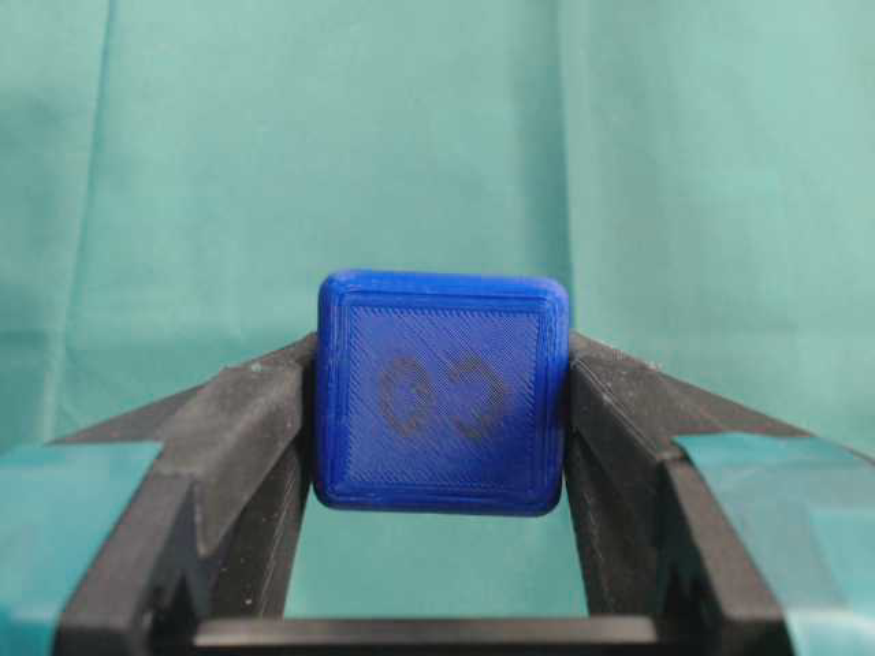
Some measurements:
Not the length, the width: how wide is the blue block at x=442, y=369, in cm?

4.1 centimeters

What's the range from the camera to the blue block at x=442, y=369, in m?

0.145 meters

